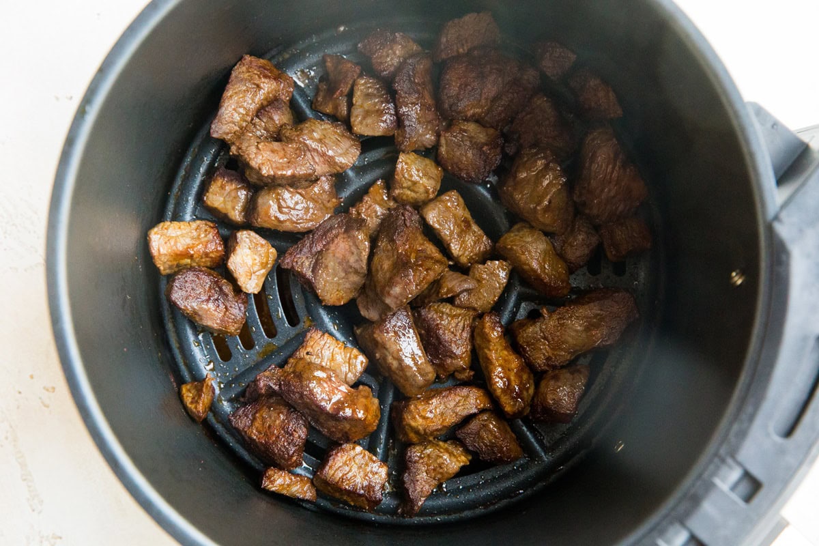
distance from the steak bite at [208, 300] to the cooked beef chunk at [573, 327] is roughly 0.15 m
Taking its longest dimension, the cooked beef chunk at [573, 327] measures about 0.05 m.
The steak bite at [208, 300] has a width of 0.02 m.
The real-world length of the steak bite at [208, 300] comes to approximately 0.03 m.
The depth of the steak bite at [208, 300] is 0.31 m.
